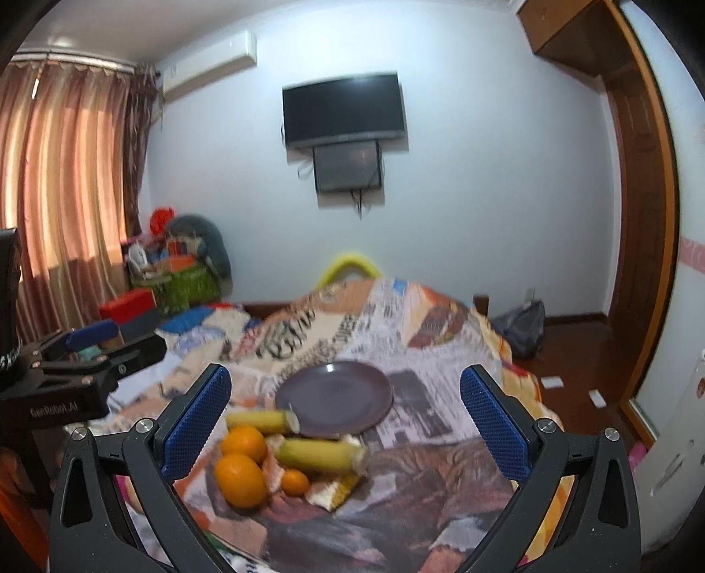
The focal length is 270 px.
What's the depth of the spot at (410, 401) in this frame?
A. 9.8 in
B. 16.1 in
B
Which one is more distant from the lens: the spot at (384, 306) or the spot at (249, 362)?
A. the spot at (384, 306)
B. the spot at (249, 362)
A
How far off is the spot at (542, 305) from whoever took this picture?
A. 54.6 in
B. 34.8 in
A
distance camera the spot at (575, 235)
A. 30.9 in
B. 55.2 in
B
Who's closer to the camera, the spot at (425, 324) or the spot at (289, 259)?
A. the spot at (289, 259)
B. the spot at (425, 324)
B
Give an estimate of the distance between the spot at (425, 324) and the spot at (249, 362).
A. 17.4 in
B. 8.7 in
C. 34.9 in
A
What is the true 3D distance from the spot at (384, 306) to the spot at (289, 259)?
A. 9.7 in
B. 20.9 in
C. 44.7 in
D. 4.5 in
C
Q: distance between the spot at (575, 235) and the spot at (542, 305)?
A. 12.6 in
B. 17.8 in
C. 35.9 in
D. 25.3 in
D
